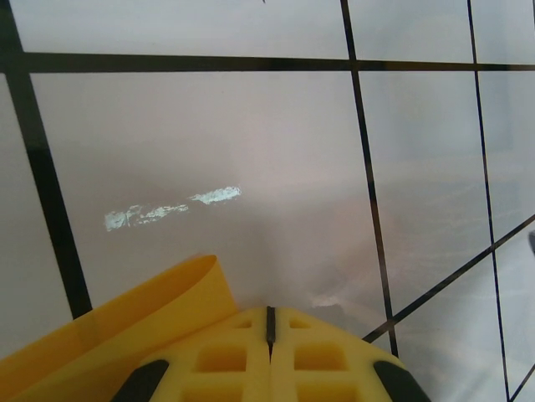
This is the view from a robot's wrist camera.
You're trying to reach the sheet at (117, 339). Move left or right?
left

